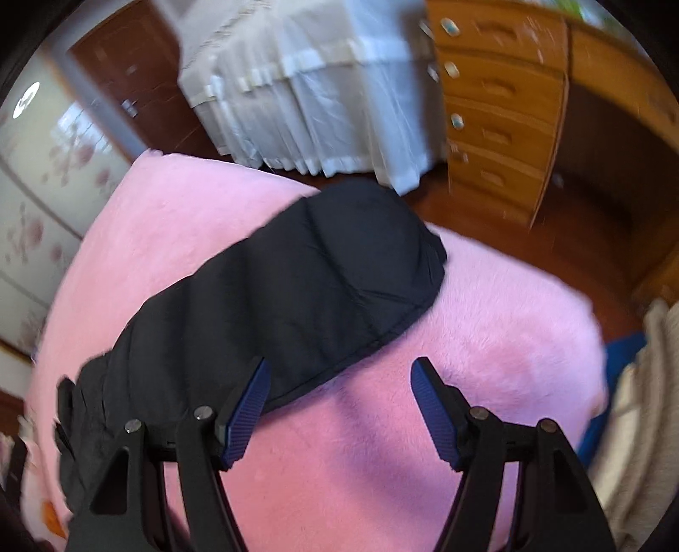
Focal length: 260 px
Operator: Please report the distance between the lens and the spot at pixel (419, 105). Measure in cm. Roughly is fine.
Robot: approx. 65 centimetres
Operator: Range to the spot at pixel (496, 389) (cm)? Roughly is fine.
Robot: approx. 14 centimetres
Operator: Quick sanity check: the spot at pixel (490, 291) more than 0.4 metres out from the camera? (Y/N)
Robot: N
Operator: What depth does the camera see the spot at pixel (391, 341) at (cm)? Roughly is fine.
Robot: approx. 16 centimetres
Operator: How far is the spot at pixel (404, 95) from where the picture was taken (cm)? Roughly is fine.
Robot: approx. 59 centimetres
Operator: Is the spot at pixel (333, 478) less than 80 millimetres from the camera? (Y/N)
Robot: N
